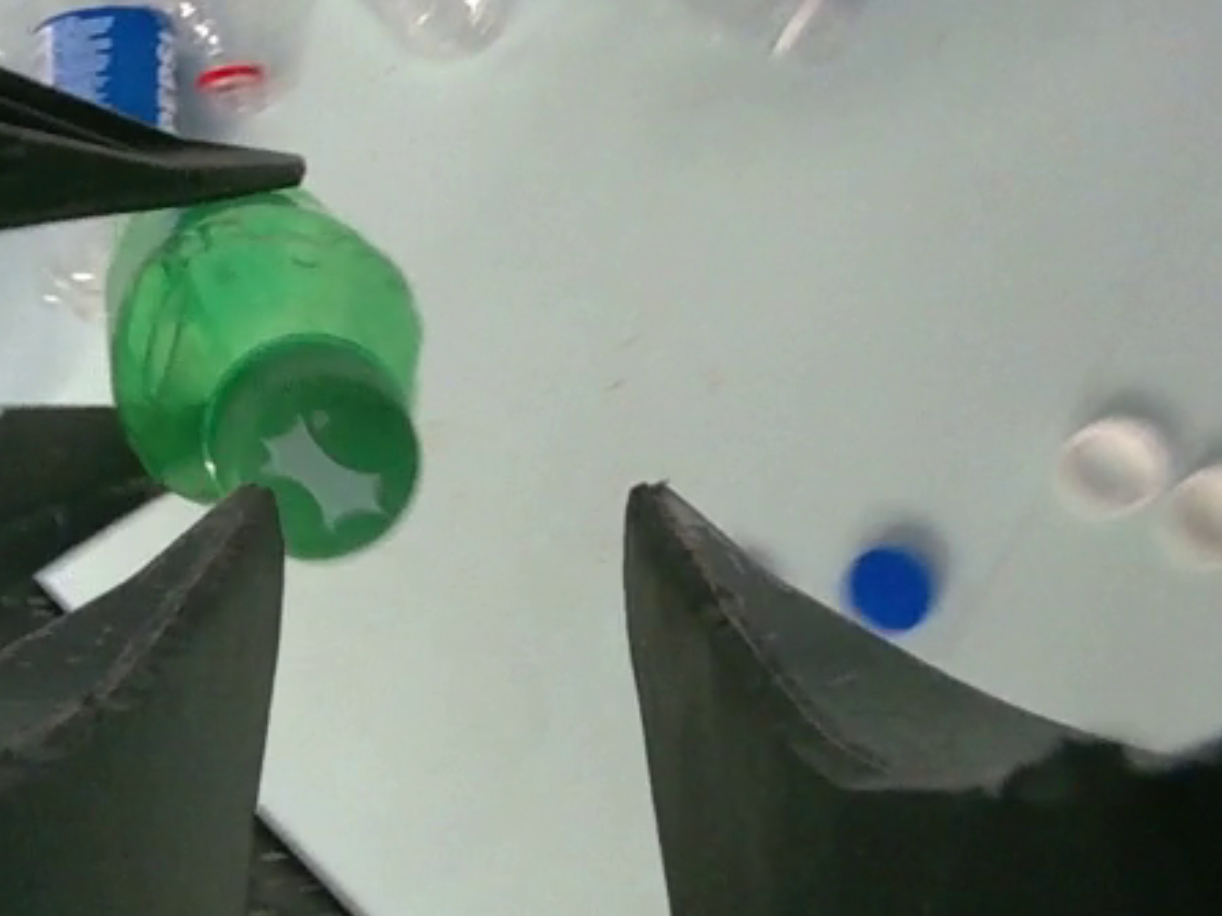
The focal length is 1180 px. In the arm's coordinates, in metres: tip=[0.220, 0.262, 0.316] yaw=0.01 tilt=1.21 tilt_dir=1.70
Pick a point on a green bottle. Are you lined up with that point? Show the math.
Green bottle: at (263, 324)
Going straight down, the gripper lands at: (713, 660)
Offset right in the picture ≈ -0.040 m
Offset up in the picture ≈ 0.037 m
Picture right, in the arm's axes = (cos(yaw), sin(yaw)) = (cos(0.01), sin(0.01)) = (1.000, 0.010)
Picture up, in the arm's axes = (-sin(yaw), cos(yaw)) = (-0.010, 1.000)
Move = offset right × picture right + offset up × picture up = -0.040 × (1.000, 0.010) + 0.037 × (-0.010, 1.000) = (-0.040, 0.037) m
New position = tip + move = (0.220, 0.262) + (-0.040, 0.037) = (0.180, 0.299) m
Distance to move = √((-0.040)² + 0.037²) = 0.054 m
Lined up (within 0.02 m)? 0.054 ≥ 0.02, so no
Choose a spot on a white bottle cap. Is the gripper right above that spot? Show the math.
White bottle cap: at (1116, 449)
Going straight down, the gripper lands at: (713, 660)
Offset right in the picture ≈ 0.141 m
Offset up in the picture ≈ 0.065 m
Picture right, in the arm's axes = (cos(yaw), sin(yaw)) = (cos(0.01), sin(0.01)) = (1.000, 0.010)
Picture up, in the arm's axes = (-sin(yaw), cos(yaw)) = (-0.010, 1.000)
Move = offset right × picture right + offset up × picture up = 0.141 × (1.000, 0.010) + 0.065 × (-0.010, 1.000) = (0.140, 0.066) m
New position = tip + move = (0.220, 0.262) + (0.140, 0.066) = (0.360, 0.328) m
Distance to move = √(0.140² + 0.066²) = 0.155 m
Lined up (within 0.02 m)? 0.155 ≥ 0.02, so no
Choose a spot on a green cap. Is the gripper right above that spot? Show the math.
Green cap: at (304, 427)
Going straight down, the gripper lands at: (713, 660)
Offset right in the picture ≈ -0.025 m
Offset up in the picture ≈ 0.015 m
Picture right, in the arm's axes = (cos(yaw), sin(yaw)) = (cos(0.01), sin(0.01)) = (1.000, 0.010)
Picture up, in the arm's axes = (-sin(yaw), cos(yaw)) = (-0.010, 1.000)
Move = offset right × picture right + offset up × picture up = -0.025 × (1.000, 0.010) + 0.015 × (-0.010, 1.000) = (-0.025, 0.015) m
New position = tip + move = (0.220, 0.262) + (-0.025, 0.015) = (0.195, 0.277) m
Distance to move = √((-0.025)² + 0.015²) = 0.029 m
Lined up (within 0.02 m)? 0.029 ≥ 0.02, so no
